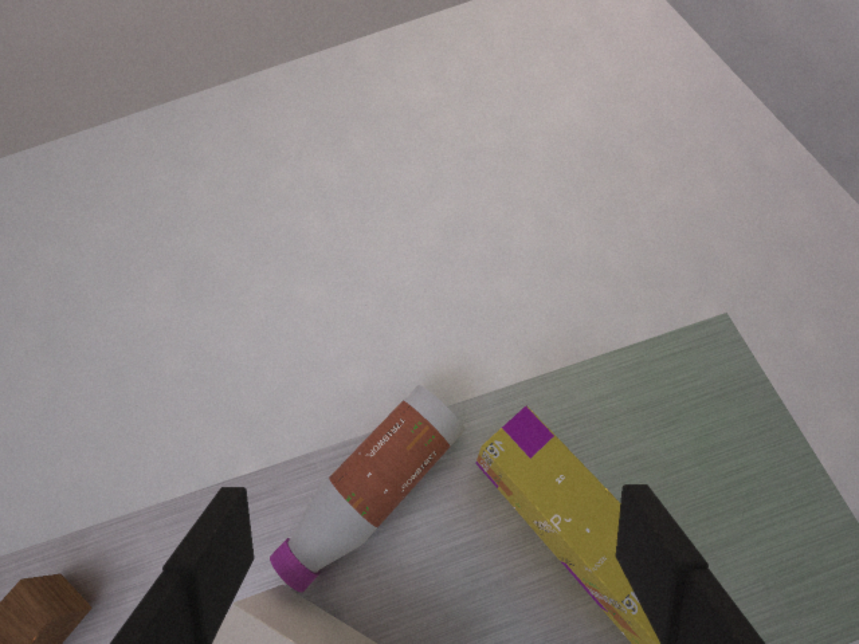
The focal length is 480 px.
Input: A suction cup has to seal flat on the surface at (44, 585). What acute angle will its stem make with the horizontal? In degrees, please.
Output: 0 degrees
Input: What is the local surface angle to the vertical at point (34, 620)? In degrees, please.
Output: 90 degrees
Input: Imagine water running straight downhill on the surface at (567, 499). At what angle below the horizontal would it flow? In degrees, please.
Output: 0 degrees
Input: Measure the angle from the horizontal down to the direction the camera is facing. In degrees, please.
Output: 68 degrees
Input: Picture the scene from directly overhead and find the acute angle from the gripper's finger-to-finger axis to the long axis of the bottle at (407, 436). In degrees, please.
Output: 46 degrees
